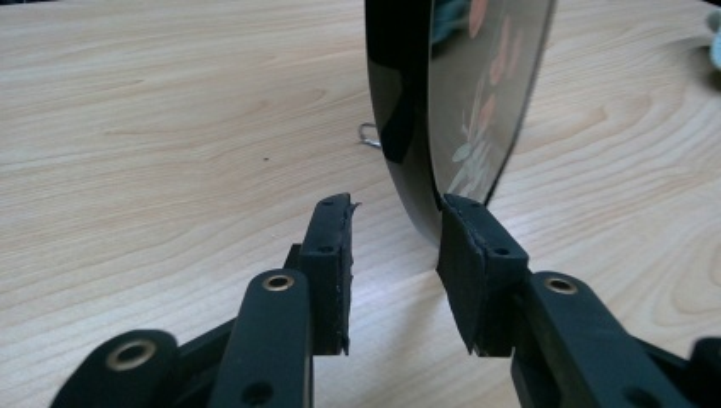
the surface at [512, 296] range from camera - 7.3 cm
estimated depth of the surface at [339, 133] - 23.2 cm
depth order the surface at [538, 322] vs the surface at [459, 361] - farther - The surface at [459, 361]
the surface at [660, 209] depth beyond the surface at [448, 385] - 6.7 cm
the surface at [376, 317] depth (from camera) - 15.2 cm
